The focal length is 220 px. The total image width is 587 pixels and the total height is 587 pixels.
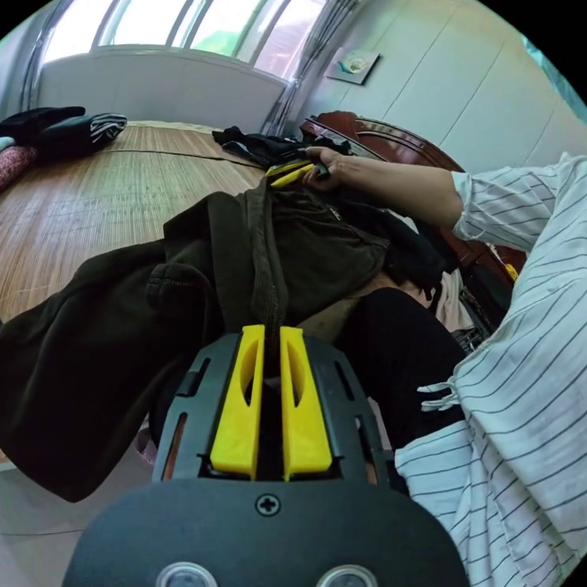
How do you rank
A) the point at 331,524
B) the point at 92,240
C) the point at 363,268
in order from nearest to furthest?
the point at 331,524 → the point at 92,240 → the point at 363,268

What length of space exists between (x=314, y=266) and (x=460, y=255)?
1250 millimetres

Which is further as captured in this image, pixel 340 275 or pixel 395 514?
pixel 340 275

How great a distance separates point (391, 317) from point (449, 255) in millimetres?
1003

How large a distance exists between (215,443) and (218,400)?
0.017 meters

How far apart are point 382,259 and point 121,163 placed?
0.916m

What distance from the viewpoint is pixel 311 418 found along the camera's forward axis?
0.227 feet

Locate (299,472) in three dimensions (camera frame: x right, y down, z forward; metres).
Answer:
(0.003, 0.054, 0.053)

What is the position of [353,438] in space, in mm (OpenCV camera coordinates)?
(22, 47, 62)

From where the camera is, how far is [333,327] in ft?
1.677

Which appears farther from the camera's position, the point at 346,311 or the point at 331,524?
the point at 346,311

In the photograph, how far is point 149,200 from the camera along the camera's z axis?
44.1cm

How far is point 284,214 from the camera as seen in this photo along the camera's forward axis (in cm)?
59.8

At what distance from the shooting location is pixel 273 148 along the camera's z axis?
97.6 centimetres

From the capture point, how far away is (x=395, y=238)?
83.9cm

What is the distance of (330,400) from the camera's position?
0.077 m

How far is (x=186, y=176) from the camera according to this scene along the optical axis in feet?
2.006

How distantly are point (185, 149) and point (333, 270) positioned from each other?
86.4 centimetres

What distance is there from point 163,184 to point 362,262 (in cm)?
60.0

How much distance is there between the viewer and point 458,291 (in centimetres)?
111.6

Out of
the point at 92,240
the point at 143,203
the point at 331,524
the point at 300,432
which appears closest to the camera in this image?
the point at 331,524

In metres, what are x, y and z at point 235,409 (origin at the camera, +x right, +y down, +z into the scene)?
(-0.020, 0.040, 0.069)

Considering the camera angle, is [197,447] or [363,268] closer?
[197,447]
